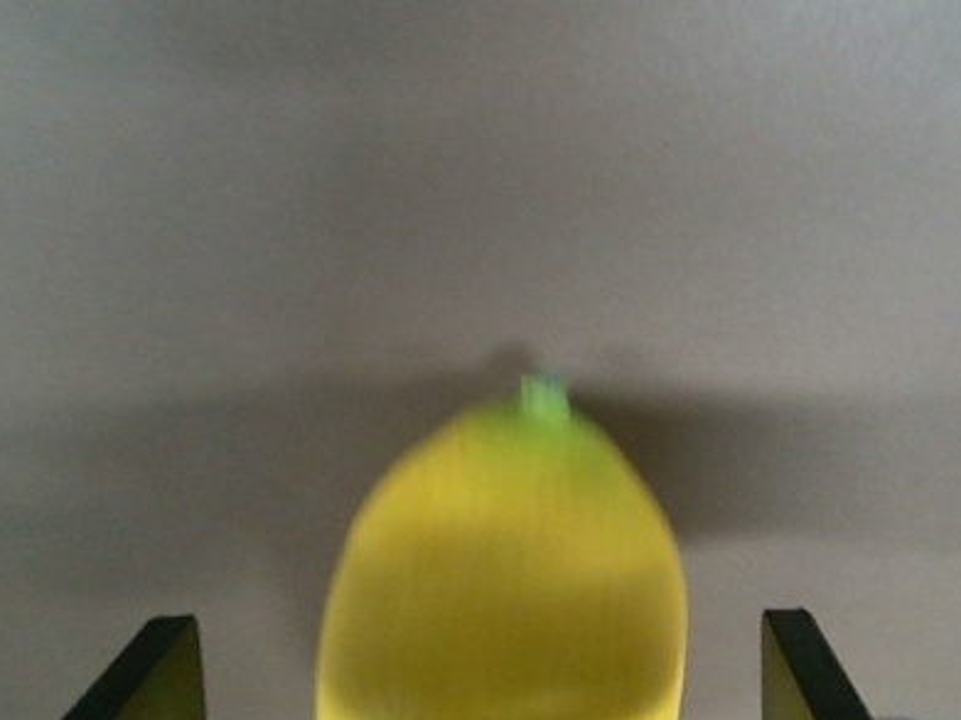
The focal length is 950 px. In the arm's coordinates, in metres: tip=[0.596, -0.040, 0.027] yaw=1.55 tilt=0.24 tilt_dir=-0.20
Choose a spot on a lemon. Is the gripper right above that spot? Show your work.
Lemon: at (505, 625)
Where the gripper would land: (484, 625)
Error right in the image ~ 0.007 m
Error up in the image ~ 0.021 m
Image right, in the arm's axes = (cos(yaw), sin(yaw)) = (cos(1.55), sin(1.55)) = (0.021, 1.000)
Image up, in the arm's axes = (-sin(yaw), cos(yaw)) = (-1.000, 0.021)
Move = error right * image right + error up * image up = 0.007 * (0.021, 1.000) + 0.021 * (-1.000, 0.021) = (-0.021, 0.007) m
Goal = tip + move = (0.596, -0.040) + (-0.021, 0.007) = (0.575, -0.033) m
Distance to move = sqrt((-0.021)**2 + 0.007**2) = 0.022 m
Lined up (within 0.02 m)? 0.022 >= 0.02, so no
